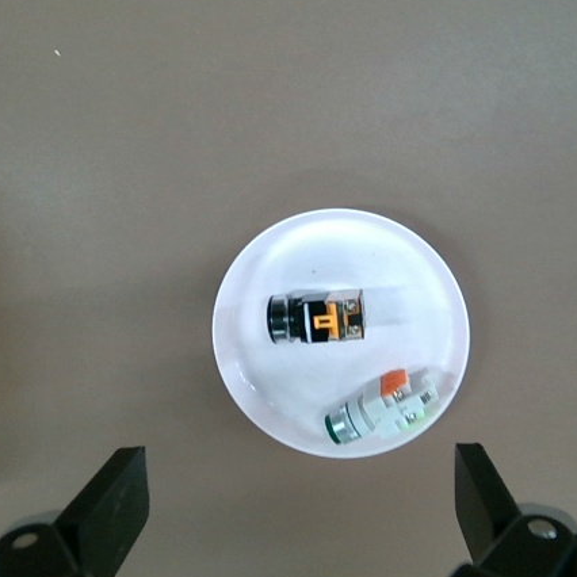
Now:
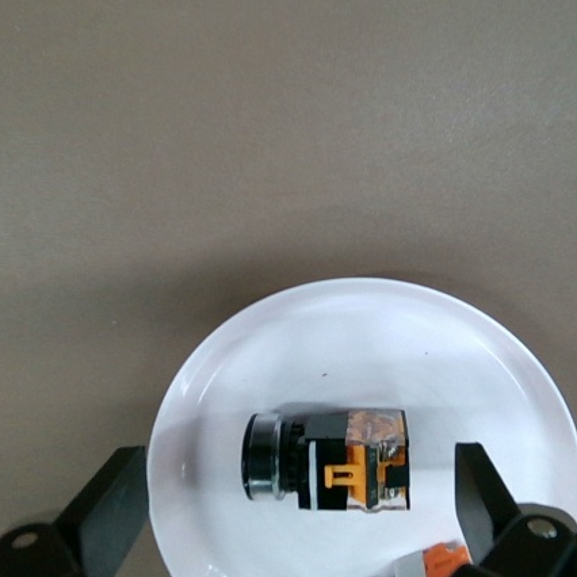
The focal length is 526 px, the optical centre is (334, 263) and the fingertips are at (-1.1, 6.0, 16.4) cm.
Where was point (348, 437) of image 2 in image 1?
[326, 300]
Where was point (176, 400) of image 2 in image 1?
[227, 290]
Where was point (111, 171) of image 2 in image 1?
[175, 156]
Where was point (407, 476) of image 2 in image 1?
[361, 320]
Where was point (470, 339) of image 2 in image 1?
[399, 243]
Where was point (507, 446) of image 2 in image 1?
[425, 307]
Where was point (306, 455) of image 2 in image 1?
[303, 311]
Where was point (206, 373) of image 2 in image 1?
[242, 275]
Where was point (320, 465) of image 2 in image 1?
[311, 316]
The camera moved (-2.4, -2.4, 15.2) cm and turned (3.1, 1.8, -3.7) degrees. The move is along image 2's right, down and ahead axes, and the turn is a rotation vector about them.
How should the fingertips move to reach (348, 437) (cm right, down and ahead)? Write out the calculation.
In image 1: (326, 300)
Lens distortion: small
Corrected for the turn = (326, 300) rotated by (-3.1, -1.8, 3.7) degrees = (306, 328)
Disparity in y = 328 - 437 = -109 px
Pixels from centre = 328 - 263 = 65 px
Depth = (focal length * move down - pixels from centre * move ahead) / disparity = (526 * (-2.4) - 65 * 15.2) / (-109) = (-1262.4 - 988) / (-109) = -2250.4 / (-109) = 20.6 cm
Right of the camera = (x - centre x) * depth / focal length = (348 - 334) * 20.6 / 526 = 0.5 cm
Down from the camera = (y - centre y) * depth / focal length = (437 - 263) * 20.6 / 526 = 6.8 cm
From the fingertips = (right, down, depth) - fingertips = (0.5, 6.8, 20.6) - (-1.1, 6.0, 16.4) = (1.6, 0.8, 4.2) cm
Would the fingertips close on that exact spot? no
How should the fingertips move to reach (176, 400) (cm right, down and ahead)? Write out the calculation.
In image 1: (227, 290)
Lens distortion: small
Corrected for the turn = (227, 290) rotated by (-3.1, -1.8, 3.7) degrees = (207, 311)
Disparity in y = 311 - 400 = -89 px
Pixels from centre = 311 - 263 = 48 px
Depth = (focal length * move down - pixels from centre * move ahead) / disparity = (526 * (-2.4) - 48 * 15.2) / (-89) = (-1262.4 - 729.6) / (-89) = -1992 / (-89) = 22.4 cm
Right of the camera = (x - centre x) * depth / focal length = (176 - 334) * 22.4 / 526 = -6.7 cm
Down from the camera = (y - centre y) * depth / focal length = (400 - 263) * 22.4 / 526 = 5.8 cm
From the fingertips = (right, down, depth) - fingertips = (-6.7, 5.8, 22.4) - (-1.1, 6.0, 16.4) = (-5.6, -0.2, 6.0) cm
Would the fingertips close on that exact spot? no
